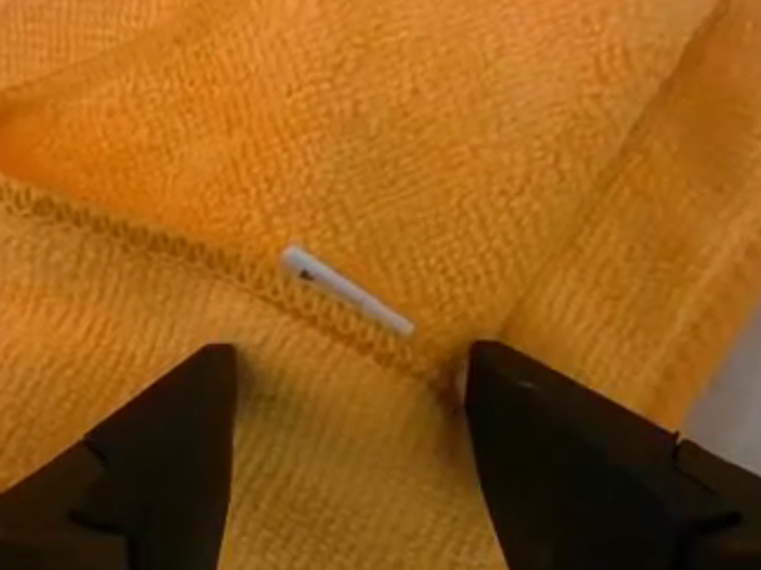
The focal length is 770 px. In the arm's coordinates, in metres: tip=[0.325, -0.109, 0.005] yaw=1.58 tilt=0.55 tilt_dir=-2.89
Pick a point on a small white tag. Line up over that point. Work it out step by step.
Small white tag: at (347, 290)
Going straight down, the gripper lands at: (346, 388)
Error right in the picture: about 0.001 m
Error up in the picture: about 0.014 m
Picture right, in the arm's axes = (cos(yaw), sin(yaw)) = (cos(1.58), sin(1.58)) = (-0.009, 1.000)
Picture up, in the arm's axes = (-sin(yaw), cos(yaw)) = (-1.000, -0.009)
Move = error right * picture right + error up * picture up = 0.001 * (-0.009, 1.000) + 0.014 * (-1.000, -0.009) = (-0.014, 0.001) m
Target = tip + move = (0.325, -0.109) + (-0.014, 0.001) = (0.311, -0.108) m
Length of the move = sqrt((-0.014)^2 + 0.001^2) = 0.014 m
Already lined up (within 0.02 m)? 0.014 < 0.02, so yes
